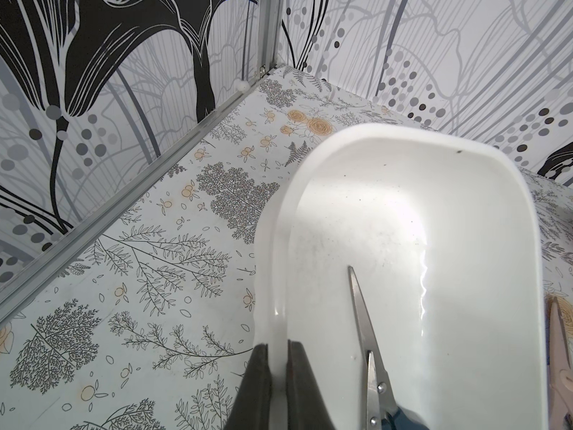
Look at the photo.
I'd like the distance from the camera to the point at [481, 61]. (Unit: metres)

0.370

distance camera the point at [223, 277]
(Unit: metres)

0.237

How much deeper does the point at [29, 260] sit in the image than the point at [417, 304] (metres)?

0.076

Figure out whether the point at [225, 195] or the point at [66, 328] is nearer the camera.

point at [66, 328]

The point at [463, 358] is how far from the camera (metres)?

0.167

